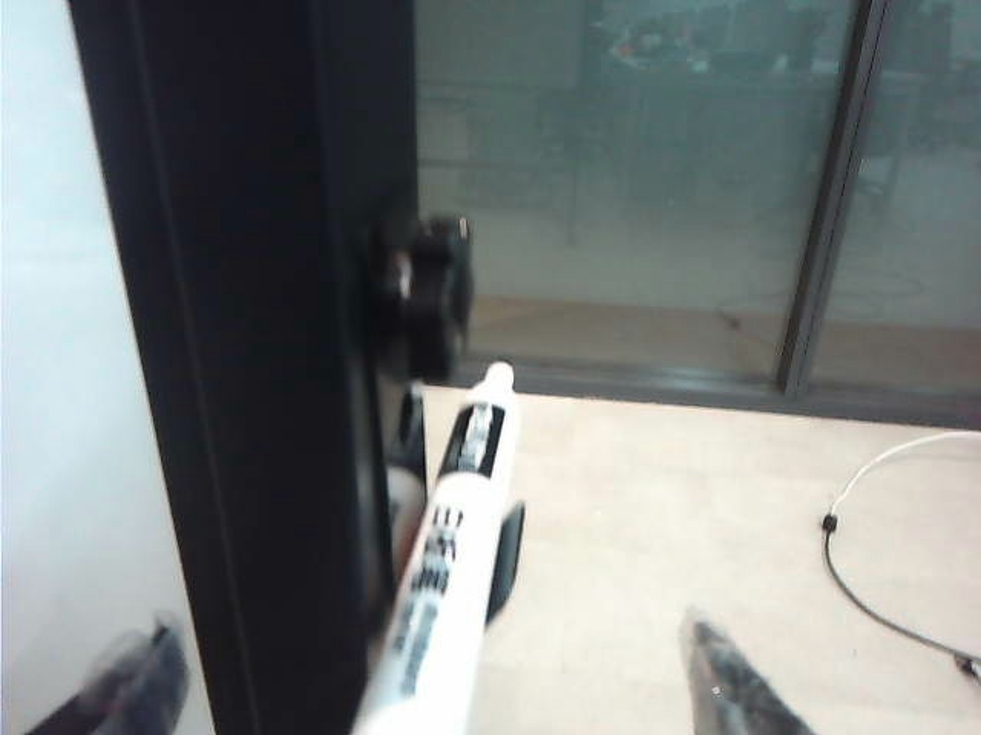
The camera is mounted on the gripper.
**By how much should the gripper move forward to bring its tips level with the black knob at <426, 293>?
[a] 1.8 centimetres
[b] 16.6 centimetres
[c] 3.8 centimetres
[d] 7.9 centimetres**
a

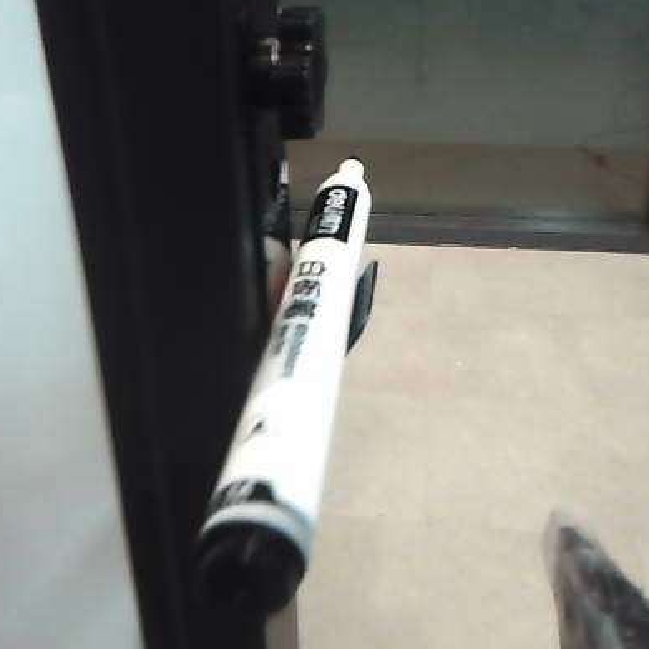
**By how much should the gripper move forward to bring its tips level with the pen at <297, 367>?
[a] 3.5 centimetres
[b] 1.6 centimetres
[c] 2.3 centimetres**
a

